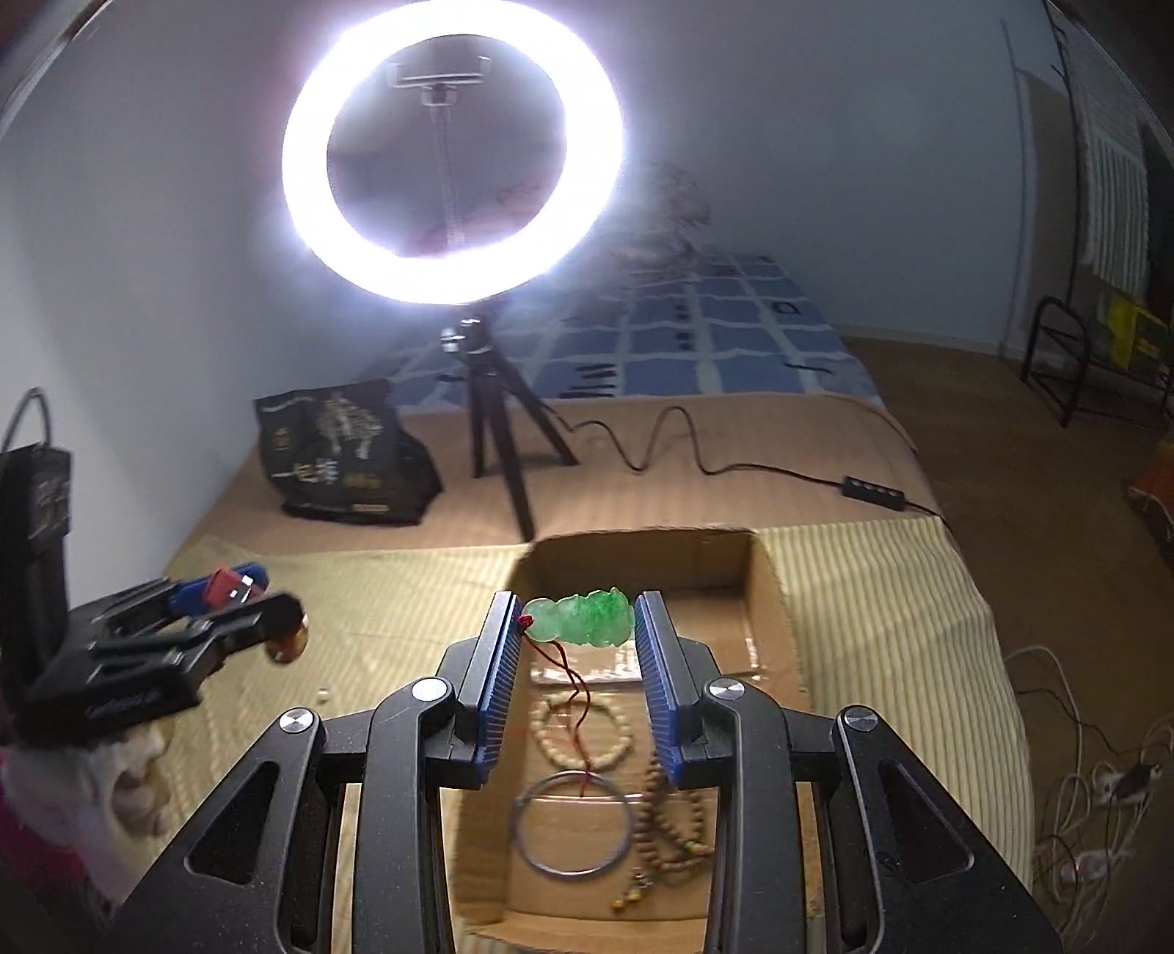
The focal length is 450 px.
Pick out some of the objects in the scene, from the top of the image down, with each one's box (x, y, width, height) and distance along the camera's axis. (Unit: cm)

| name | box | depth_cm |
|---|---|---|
| blue checkered bedding | [370, 251, 511, 161] | 79.1 |
| black tripod | [442, 317, 136, 225] | 37.7 |
| black plastic bag | [255, 379, 188, 146] | 44.8 |
| black inline remote control | [840, 476, 67, 35] | 38.4 |
| brown bead bracelet | [610, 755, 104, 158] | 18.6 |

